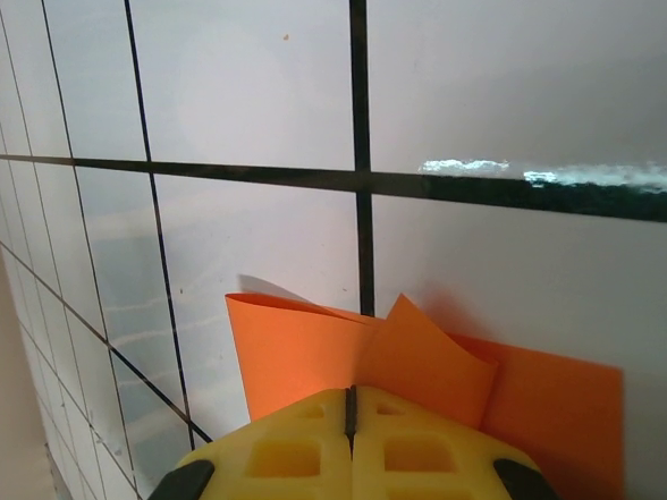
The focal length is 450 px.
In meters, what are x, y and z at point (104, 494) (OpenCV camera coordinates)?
(-0.187, 0.201, 0.368)

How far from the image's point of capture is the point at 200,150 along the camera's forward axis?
124 millimetres

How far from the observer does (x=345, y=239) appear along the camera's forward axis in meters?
0.089

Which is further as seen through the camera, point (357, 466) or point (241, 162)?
point (241, 162)

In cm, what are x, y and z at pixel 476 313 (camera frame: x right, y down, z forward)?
(2.2, 1.0, 7.0)

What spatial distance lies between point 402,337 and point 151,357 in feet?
0.499

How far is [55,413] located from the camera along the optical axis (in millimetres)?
491

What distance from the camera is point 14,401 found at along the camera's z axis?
60.6 centimetres

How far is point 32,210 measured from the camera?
0.334 meters

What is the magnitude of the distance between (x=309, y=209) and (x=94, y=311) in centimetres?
21.3

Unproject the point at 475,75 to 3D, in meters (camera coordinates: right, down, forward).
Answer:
(0.020, -0.024, 0.062)

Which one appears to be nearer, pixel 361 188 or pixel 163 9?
pixel 361 188

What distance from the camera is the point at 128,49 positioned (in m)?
0.146

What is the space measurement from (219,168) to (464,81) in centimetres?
7.4

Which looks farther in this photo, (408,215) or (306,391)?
(306,391)

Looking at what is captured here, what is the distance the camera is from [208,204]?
12.8 cm

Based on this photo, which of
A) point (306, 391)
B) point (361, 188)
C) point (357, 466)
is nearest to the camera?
point (357, 466)

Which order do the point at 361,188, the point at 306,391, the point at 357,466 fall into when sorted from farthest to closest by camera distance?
the point at 306,391
the point at 361,188
the point at 357,466

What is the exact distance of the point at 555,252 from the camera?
0.059 meters

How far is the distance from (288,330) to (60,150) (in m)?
0.201

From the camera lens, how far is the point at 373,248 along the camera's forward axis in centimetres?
8.3

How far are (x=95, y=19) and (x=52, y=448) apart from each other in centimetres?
62.2

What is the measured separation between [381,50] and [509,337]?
0.163 feet
